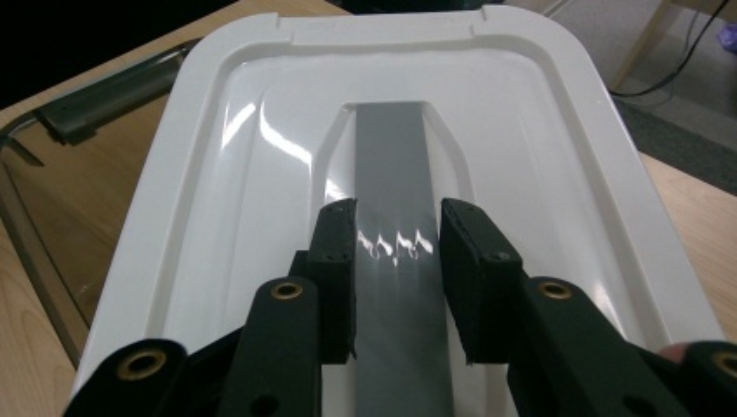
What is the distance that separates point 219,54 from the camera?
157 mm

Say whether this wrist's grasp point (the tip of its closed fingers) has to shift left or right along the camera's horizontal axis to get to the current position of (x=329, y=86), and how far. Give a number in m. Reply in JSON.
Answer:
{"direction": "left", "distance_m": 0.025}

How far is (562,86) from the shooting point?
0.468ft

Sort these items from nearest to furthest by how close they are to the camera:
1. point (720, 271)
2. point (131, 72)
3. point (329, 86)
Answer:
point (329, 86)
point (131, 72)
point (720, 271)

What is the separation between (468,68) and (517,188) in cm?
6.6

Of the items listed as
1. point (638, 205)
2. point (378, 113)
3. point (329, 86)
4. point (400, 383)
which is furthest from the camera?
point (329, 86)

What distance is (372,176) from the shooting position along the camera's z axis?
0.367 ft

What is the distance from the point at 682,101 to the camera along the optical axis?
1381 millimetres

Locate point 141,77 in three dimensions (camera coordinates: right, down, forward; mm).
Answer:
(-150, -87, 250)

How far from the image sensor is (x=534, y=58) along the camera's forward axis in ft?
0.53

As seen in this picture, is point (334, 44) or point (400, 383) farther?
point (334, 44)

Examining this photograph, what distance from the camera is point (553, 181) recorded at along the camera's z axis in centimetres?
12.3

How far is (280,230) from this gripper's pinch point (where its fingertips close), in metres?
0.04

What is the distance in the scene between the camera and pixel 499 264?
6.7 cm

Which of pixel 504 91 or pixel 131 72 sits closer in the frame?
pixel 504 91

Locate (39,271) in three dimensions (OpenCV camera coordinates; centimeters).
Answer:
(-14.0, 2.7, 16.0)

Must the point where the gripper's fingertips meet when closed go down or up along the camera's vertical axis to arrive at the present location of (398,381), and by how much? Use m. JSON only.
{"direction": "down", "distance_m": 0.031}

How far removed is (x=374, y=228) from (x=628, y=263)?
0.220 feet

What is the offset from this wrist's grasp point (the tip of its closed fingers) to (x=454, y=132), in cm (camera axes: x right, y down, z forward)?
(2.3, -3.4, 2.4)

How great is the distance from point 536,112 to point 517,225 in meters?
0.06

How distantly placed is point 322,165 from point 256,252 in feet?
0.12

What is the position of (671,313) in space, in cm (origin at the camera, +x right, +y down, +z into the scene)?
(7.2, 2.5, 8.9)

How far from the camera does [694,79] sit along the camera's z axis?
57.36 inches

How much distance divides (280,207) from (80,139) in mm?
199

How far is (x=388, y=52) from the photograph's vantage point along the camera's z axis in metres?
0.17

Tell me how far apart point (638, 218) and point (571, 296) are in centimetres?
5.7

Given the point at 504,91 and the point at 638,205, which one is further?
the point at 504,91
